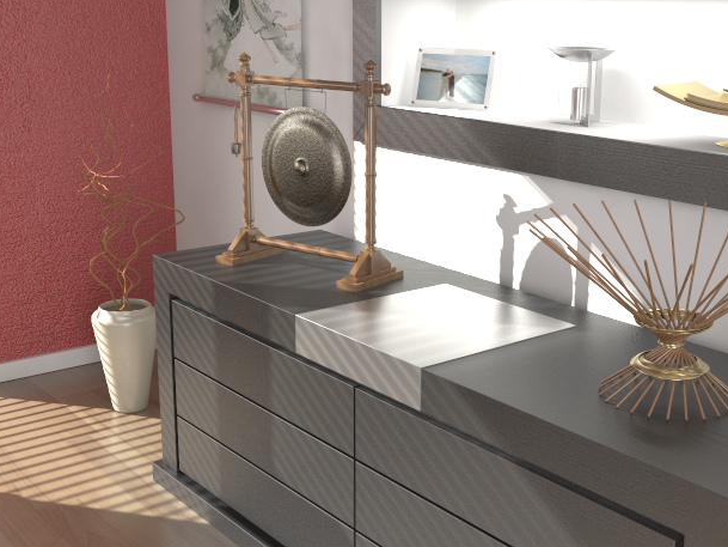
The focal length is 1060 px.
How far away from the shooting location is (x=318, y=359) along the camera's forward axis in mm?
2116

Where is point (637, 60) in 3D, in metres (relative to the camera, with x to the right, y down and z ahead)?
(0.62, -0.48, 2.36)

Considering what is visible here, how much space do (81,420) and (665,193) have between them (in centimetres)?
195

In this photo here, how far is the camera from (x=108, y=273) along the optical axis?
371 centimetres

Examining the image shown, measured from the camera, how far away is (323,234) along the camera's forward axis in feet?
9.51

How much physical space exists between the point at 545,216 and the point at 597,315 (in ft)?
0.94

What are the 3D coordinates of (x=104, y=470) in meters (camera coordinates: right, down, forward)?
(-0.69, 0.52, 2.88)

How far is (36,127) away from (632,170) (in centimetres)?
211

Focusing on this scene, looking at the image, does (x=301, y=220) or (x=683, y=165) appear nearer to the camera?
(x=683, y=165)

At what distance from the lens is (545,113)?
2.61 m

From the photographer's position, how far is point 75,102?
351cm

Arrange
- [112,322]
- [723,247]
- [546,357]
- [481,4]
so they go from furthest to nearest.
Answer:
1. [112,322]
2. [481,4]
3. [546,357]
4. [723,247]

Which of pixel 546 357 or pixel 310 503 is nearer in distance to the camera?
pixel 546 357

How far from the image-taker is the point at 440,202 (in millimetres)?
2616

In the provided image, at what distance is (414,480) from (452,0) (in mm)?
1430

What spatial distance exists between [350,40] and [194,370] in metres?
0.96

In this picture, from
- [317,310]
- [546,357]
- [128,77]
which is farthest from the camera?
[128,77]

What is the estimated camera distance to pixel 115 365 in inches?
126

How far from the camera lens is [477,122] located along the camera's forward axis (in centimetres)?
243

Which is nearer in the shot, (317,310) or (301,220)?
(317,310)

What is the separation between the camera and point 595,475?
155 centimetres

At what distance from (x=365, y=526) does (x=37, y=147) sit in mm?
1959

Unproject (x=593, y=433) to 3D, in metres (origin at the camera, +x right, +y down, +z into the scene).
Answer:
(0.34, 0.24, 1.57)
